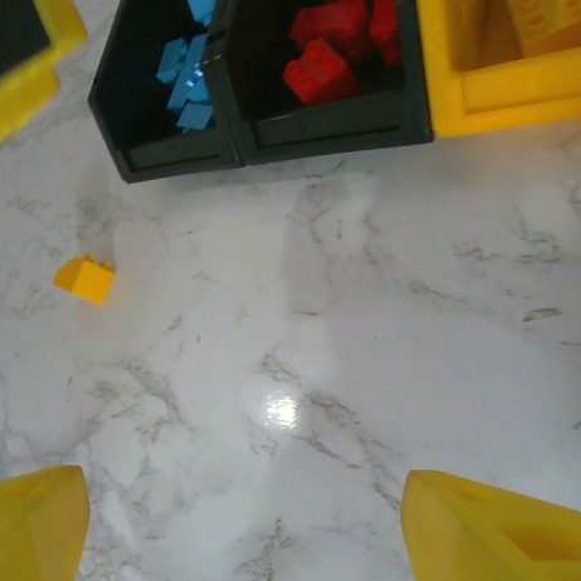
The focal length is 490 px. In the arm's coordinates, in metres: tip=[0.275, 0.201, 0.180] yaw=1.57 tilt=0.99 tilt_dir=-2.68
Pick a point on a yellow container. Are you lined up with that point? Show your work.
Yellow container: at (499, 74)
Where the gripper would land if lowered straight down: (455, 508)
Gap right in the image ~ 0.060 m
Gap up in the image ~ 0.178 m
Image right, in the arm's axes = (cos(yaw), sin(yaw)) = (cos(1.57), sin(1.57)) = (0.001, 1.000)
Image up, in the arm's axes = (-sin(yaw), cos(yaw)) = (-1.000, 0.001)
Move = gap right * image right + gap up * image up = 0.060 * (0.001, 1.000) + 0.178 * (-1.000, 0.001) = (-0.178, 0.060) m
Target = tip + move = (0.275, 0.201) + (-0.178, 0.060) = (0.097, 0.261) m
Distance to move = sqrt((-0.178)**2 + 0.060**2) = 0.188 m
Lined up (within 0.02 m)? 0.188 >= 0.02, so no
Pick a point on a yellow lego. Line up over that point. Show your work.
Yellow lego: at (85, 278)
Where the gripper would land if lowered straight down: (455, 508)
Gap right in the image ~ -0.244 m
Gap up in the image ~ 0.171 m
Image right, in the arm's axes = (cos(yaw), sin(yaw)) = (cos(1.57), sin(1.57)) = (0.001, 1.000)
Image up, in the arm's axes = (-sin(yaw), cos(yaw)) = (-1.000, 0.001)
Move = gap right * image right + gap up * image up = -0.244 * (0.001, 1.000) + 0.171 * (-1.000, 0.001) = (-0.171, -0.244) m
Target = tip + move = (0.275, 0.201) + (-0.171, -0.244) = (0.104, -0.043) m
Distance to move = sqrt((-0.171)**2 + (-0.244)**2) = 0.298 m
Lined up before moving (within 0.02 m)? 0.298 >= 0.02, so no
